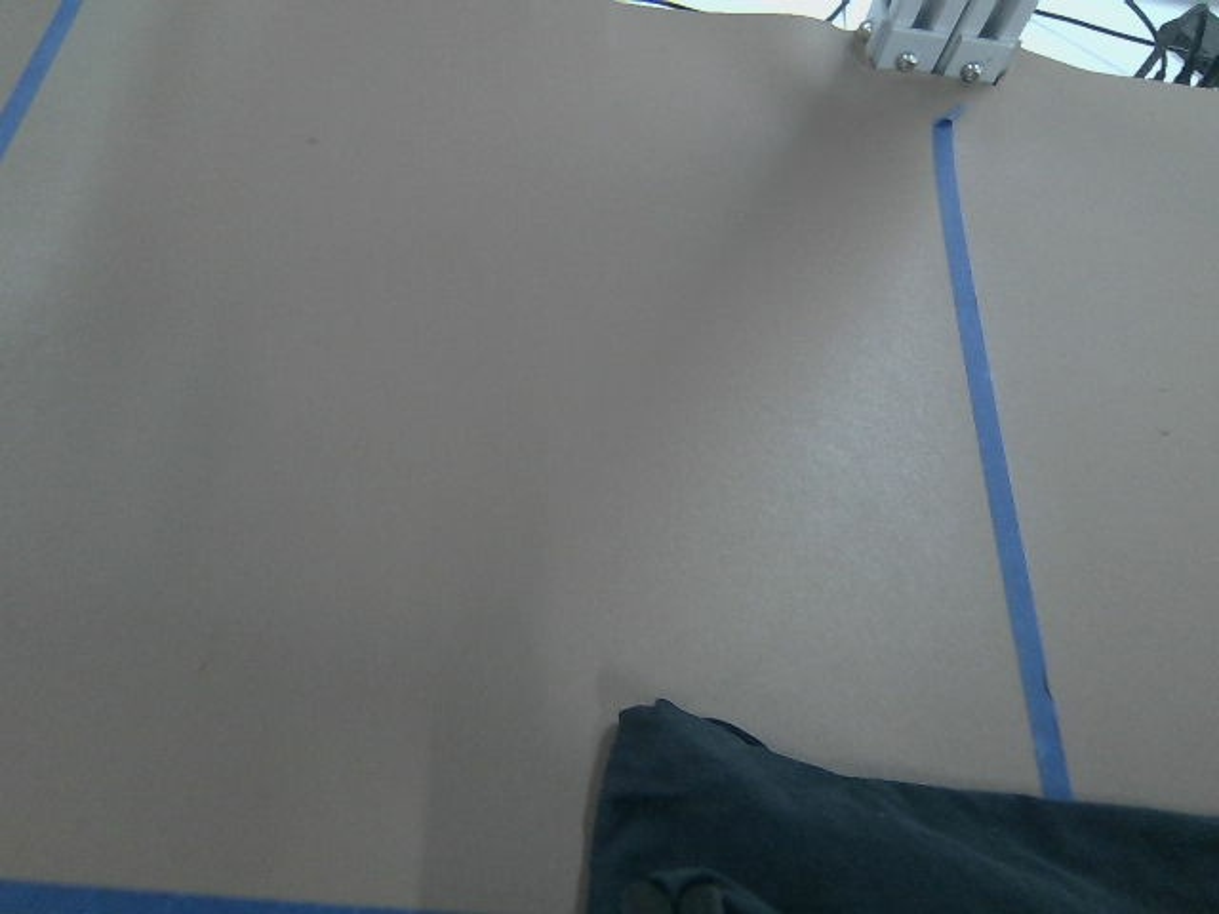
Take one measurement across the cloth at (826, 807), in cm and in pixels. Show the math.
Real size ≈ 16.1 cm
Edges: (599, 807), (1117, 807)
Size in pixels = 1117 − 599 = 518 px
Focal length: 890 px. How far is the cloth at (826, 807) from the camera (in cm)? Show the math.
Depth = focal length × real size / size in pixels = 890 × 16.1 / 518 = 27.7 cm
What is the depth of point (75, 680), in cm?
26.2
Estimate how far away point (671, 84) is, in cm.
41.1
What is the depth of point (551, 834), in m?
0.256
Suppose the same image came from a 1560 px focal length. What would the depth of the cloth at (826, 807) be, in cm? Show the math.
Depth = focal length × real size / size in pixels = 1560 × 16.1 / 518 = 48.5 cm
